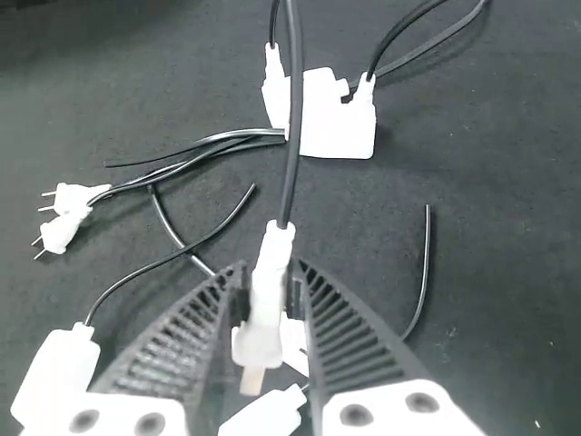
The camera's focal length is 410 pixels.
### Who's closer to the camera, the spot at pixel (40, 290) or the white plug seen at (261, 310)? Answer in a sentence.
Comparing how far the spot at pixel (40, 290) and the white plug seen at (261, 310) are from the camera, the nearer is the white plug seen at (261, 310).

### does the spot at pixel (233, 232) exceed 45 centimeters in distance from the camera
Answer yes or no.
no

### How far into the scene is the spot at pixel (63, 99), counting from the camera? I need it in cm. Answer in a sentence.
The camera sees the spot at pixel (63, 99) at a depth of 35.1 centimeters.

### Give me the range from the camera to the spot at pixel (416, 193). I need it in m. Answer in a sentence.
The z-distance from the camera to the spot at pixel (416, 193) is 0.238 meters.

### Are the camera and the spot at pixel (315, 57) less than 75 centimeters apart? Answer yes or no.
yes

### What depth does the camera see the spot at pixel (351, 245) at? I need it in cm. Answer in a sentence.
Seen from the camera, the spot at pixel (351, 245) lies at a depth of 23.4 centimeters.

